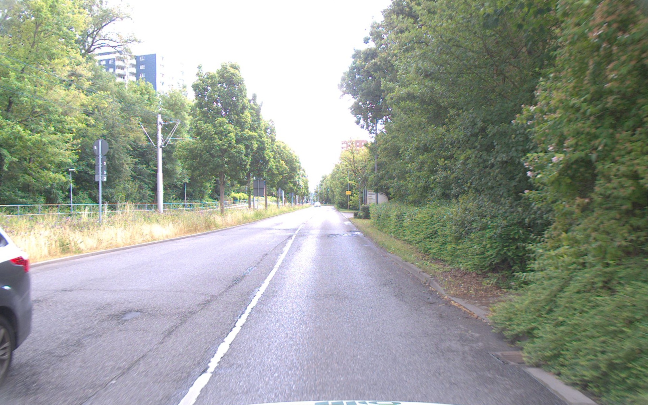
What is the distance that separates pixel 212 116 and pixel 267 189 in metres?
27.0

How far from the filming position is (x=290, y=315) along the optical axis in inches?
297

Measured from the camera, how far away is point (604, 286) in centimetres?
524

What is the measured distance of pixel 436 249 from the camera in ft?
43.7

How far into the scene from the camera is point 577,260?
590cm

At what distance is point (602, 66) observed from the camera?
5.53 metres

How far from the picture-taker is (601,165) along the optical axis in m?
5.62

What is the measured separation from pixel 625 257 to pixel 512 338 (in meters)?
1.56

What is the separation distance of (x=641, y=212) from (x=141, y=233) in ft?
56.4

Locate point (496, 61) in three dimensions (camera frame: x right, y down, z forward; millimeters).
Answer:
(3286, -2578, 10696)

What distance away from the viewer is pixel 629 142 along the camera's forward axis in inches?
210

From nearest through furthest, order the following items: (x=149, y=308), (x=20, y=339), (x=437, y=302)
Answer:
(x=20, y=339) → (x=149, y=308) → (x=437, y=302)

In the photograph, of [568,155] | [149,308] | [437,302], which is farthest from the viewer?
[437,302]

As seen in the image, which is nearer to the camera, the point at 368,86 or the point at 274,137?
the point at 368,86

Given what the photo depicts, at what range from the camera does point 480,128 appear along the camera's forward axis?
1081 centimetres

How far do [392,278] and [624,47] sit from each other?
717 cm

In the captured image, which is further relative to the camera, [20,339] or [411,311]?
[411,311]

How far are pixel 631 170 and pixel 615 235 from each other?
0.69 meters

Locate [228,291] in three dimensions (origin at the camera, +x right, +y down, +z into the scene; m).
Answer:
(-1.75, 1.52, 9.49)

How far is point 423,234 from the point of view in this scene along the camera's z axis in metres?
15.3

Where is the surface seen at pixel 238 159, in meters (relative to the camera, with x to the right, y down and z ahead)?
(-6.00, -2.49, 36.09)

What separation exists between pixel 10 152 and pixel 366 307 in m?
43.0

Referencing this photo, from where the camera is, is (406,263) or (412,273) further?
(406,263)
